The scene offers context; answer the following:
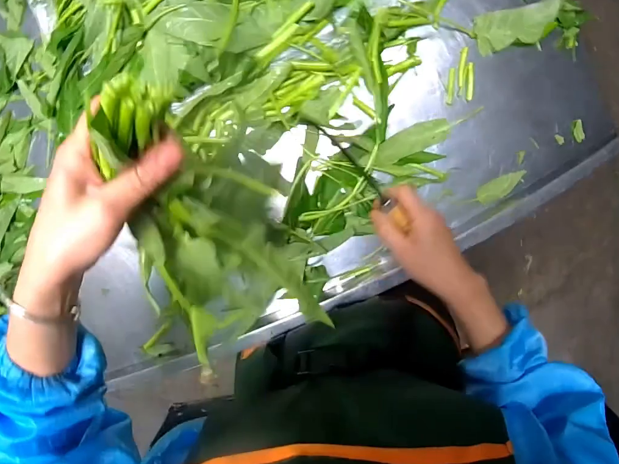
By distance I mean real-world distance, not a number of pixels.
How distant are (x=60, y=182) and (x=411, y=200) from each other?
0.30 m

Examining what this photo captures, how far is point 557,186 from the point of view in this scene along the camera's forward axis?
477mm

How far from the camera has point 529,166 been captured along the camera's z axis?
1.552ft

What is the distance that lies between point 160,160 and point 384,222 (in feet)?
0.80

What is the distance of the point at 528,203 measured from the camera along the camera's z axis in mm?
473

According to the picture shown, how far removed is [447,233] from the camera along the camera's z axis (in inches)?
14.00

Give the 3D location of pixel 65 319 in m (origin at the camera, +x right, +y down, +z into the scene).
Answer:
(-0.164, 0.062, 0.213)

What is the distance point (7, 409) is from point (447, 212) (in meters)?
0.54

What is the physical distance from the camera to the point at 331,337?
1.320 ft

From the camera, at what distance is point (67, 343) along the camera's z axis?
0.22 meters

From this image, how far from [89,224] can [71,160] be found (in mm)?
38

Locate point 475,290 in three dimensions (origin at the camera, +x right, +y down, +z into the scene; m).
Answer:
(0.162, 0.056, 0.334)

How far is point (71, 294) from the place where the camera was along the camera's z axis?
210mm

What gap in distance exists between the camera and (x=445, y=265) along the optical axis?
34.0cm

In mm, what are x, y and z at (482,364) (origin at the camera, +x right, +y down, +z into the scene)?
(174, 127, 325)

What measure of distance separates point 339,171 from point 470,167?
0.617ft

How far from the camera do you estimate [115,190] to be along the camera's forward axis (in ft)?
0.60
